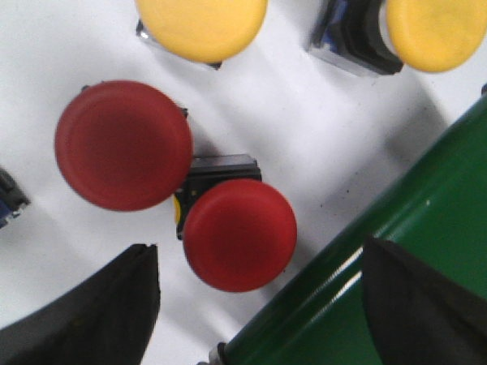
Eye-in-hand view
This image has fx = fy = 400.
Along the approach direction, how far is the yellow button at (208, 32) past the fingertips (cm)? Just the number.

2.6

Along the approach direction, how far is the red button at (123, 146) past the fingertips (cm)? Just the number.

1.5

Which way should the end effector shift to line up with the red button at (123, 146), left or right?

left

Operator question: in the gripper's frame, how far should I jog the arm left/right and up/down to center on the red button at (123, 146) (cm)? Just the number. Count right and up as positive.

-3.9, 4.0

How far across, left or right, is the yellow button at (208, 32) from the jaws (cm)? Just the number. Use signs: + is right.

-1.4

